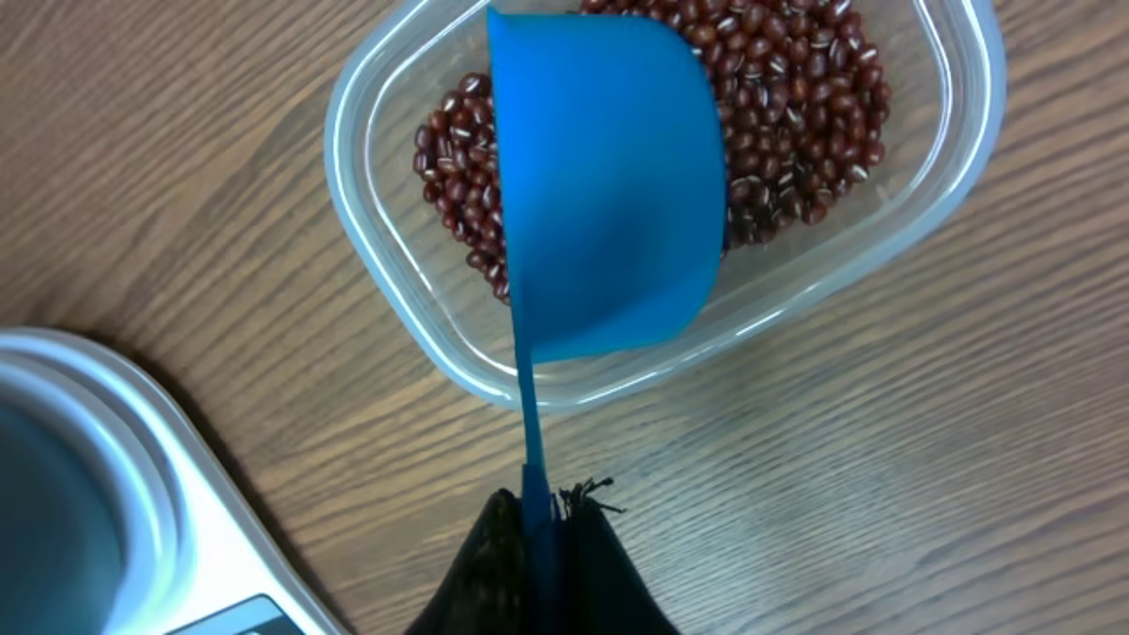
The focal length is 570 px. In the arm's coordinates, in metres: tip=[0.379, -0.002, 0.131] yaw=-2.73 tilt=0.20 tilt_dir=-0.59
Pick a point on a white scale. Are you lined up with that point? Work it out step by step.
White scale: at (209, 582)
Spot straight below the gripper: (587, 376)
Offset right in the picture ≈ -0.176 m
Offset up in the picture ≈ -0.131 m
Picture right, in the arm's axes = (cos(yaw), sin(yaw)) = (cos(-2.73), sin(-2.73)) = (-0.916, -0.400)
Picture up, in the arm's axes = (-sin(yaw), cos(yaw)) = (0.400, -0.916)
Move = offset right · picture right + offset up · picture up = -0.176 · (-0.916, -0.400) + (-0.131) · (0.400, -0.916) = (0.109, 0.190) m
Target = tip + move = (0.379, -0.002) + (0.109, 0.190) = (0.488, 0.188) m
Length of the move = √(0.109² + 0.190²) = 0.219 m
Lined up (within 0.02 m)? 0.219 ≥ 0.02, so no
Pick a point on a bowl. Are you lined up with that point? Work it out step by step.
Bowl: at (939, 37)
Spot straight below the gripper: (587, 376)
Offset right in the picture ≈ 0.081 m
Offset up in the picture ≈ 0.088 m
Picture right, in the arm's axes = (cos(yaw), sin(yaw)) = (cos(-2.73), sin(-2.73)) = (-0.916, -0.400)
Picture up, in the arm's axes = (-sin(yaw), cos(yaw)) = (0.400, -0.916)
Move = offset right · picture right + offset up · picture up = 0.081 · (-0.916, -0.400) + 0.088 · (0.400, -0.916) = (-0.039, -0.113) m
Target = tip + move = (0.379, -0.002) + (-0.039, -0.113) = (0.340, -0.115) m
Length of the move = √((-0.039)² + (-0.113)²) = 0.120 m
Lined up (within 0.02 m)? 0.120 ≥ 0.02, so no
